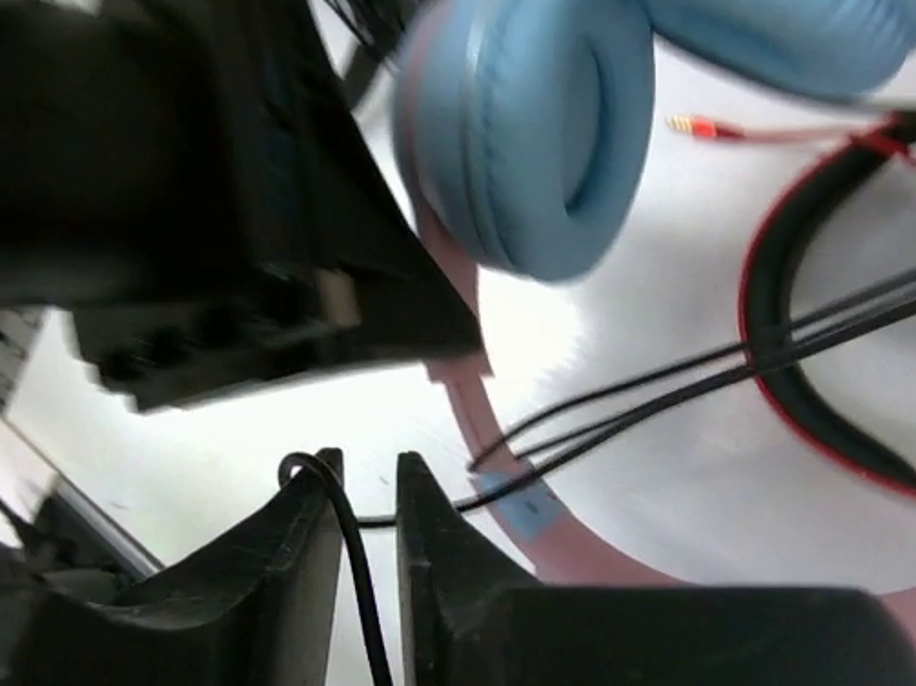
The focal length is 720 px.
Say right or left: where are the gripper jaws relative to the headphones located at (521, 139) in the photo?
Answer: left
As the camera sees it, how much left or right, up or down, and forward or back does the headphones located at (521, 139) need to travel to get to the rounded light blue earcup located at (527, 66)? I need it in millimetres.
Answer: right by 0 millimeters; up by 14 millimeters; back by 6 millimeters
